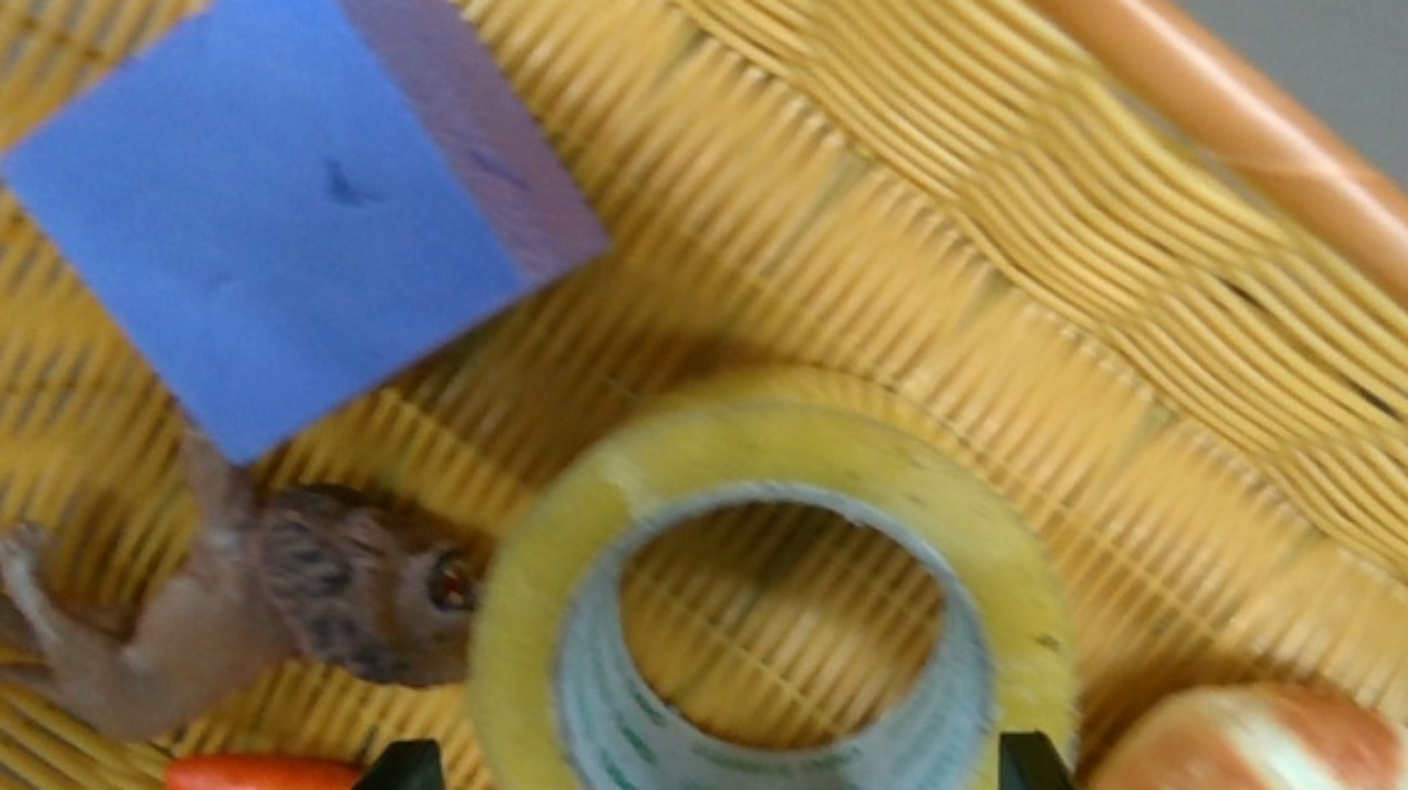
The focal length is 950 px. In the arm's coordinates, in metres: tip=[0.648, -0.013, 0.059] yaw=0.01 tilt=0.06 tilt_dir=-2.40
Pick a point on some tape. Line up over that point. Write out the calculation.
Tape: at (769, 659)
Spot straight below the gripper: (748, 625)
Error right in the picture ≈ 0.005 m
Error up in the picture ≈ -0.008 m
Picture right, in the arm's axes = (cos(yaw), sin(yaw)) = (cos(0.01), sin(0.01)) = (1.000, 0.010)
Picture up, in the arm's axes = (-sin(yaw), cos(yaw)) = (-0.010, 1.000)
Move = error right * picture right + error up * picture up = 0.005 * (1.000, 0.010) + (-0.008) * (-0.010, 1.000) = (0.005, -0.008) m
Goal = tip + move = (0.648, -0.013) + (0.005, -0.008) = (0.653, -0.021) m
Distance to move = sqrt(0.005^2 + (-0.008)^2) = 0.009 m
Lined up to begin with (within 0.02 m)? 0.009 < 0.02, so yes
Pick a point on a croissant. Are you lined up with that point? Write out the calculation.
Croissant: at (1257, 776)
Spot straight below the gripper: (748, 625)
Error right in the picture ≈ 0.104 m
Error up in the picture ≈ -0.019 m
Picture right, in the arm's axes = (cos(yaw), sin(yaw)) = (cos(0.01), sin(0.01)) = (1.000, 0.010)
Picture up, in the arm's axes = (-sin(yaw), cos(yaw)) = (-0.010, 1.000)
Move = error right * picture right + error up * picture up = 0.104 * (1.000, 0.010) + (-0.019) * (-0.010, 1.000) = (0.104, -0.018) m
Goal = tip + move = (0.648, -0.013) + (0.104, -0.018) = (0.752, -0.031) m
Distance to move = sqrt(0.104^2 + (-0.018)^2) = 0.106 m
Lined up (within 0.02 m)? 0.106 >= 0.02, so no
